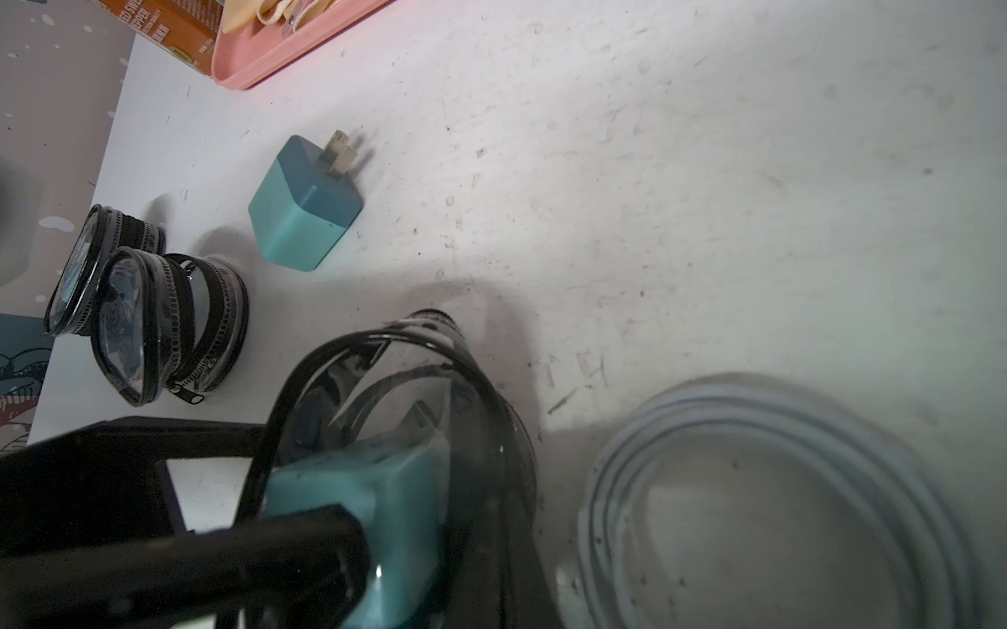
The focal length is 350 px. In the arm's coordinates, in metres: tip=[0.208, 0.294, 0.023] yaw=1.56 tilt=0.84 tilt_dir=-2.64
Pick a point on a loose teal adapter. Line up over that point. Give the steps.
Loose teal adapter: at (304, 205)
Going straight down, the gripper lands at: (526, 498)
Error right in the picture ≈ -0.090 m
Error up in the picture ≈ 0.104 m
Picture right, in the arm's axes = (cos(yaw), sin(yaw)) = (cos(1.56), sin(1.56)) = (0.011, 1.000)
Picture up, in the arm's axes = (-sin(yaw), cos(yaw)) = (-1.000, 0.011)
Move = error right × picture right + error up × picture up = -0.090 × (0.011, 1.000) + 0.104 × (-1.000, 0.011) = (-0.105, -0.089) m
New position = tip + move = (0.208, 0.294) + (-0.105, -0.089) = (0.103, 0.205) m
Length of the move = √((-0.105)² + (-0.089)²) = 0.138 m
Lined up before moving (within 0.02 m)? 0.138 ≥ 0.02, so no
